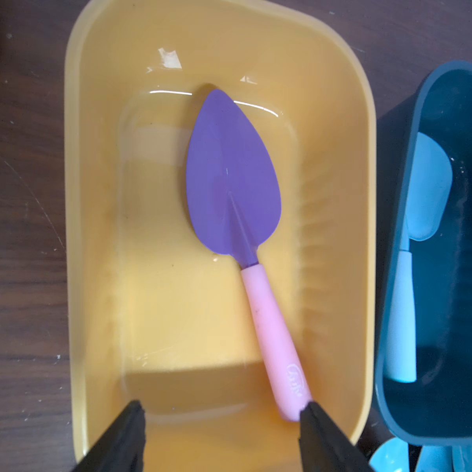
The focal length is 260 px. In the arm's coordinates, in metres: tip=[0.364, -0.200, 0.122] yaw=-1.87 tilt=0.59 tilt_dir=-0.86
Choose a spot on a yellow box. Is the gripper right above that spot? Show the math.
Yellow box: at (75, 245)
Going straight down, the gripper lands at: (172, 323)
Offset right in the picture ≈ -0.053 m
Offset up in the picture ≈ 0.052 m
Picture right, in the arm's axes = (cos(yaw), sin(yaw)) = (cos(-1.87), sin(-1.87)) = (-0.295, -0.956)
Picture up, in the arm's axes = (-sin(yaw), cos(yaw)) = (0.956, -0.295)
Move = offset right × picture right + offset up × picture up = -0.053 × (-0.295, -0.956) + 0.052 × (0.956, -0.295) = (0.065, 0.035) m
Goal = tip + move = (0.364, -0.200) + (0.065, 0.035) = (0.429, -0.165) m
Length of the move = √(0.065² + 0.035²) = 0.074 m
Lined up (within 0.02 m)? 0.074 ≥ 0.02, so no
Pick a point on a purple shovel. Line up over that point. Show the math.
Purple shovel: at (233, 184)
Going straight down, the gripper lands at: (172, 323)
Offset right in the picture ≈ 0.040 m
Offset up in the picture ≈ 0.094 m
Picture right, in the arm's axes = (cos(yaw), sin(yaw)) = (cos(-1.87), sin(-1.87)) = (-0.295, -0.956)
Picture up, in the arm's axes = (-sin(yaw), cos(yaw)) = (0.956, -0.295)
Move = offset right × picture right + offset up × picture up = 0.040 × (-0.295, -0.956) + 0.094 × (0.956, -0.295) = (0.078, -0.066) m
Goal = tip + move = (0.364, -0.200) + (0.078, -0.066) = (0.442, -0.266) m
Length of the move = √(0.078² + (-0.066)²) = 0.102 m
Lined up before the move (within 0.02 m)? 0.102 ≥ 0.02, so no
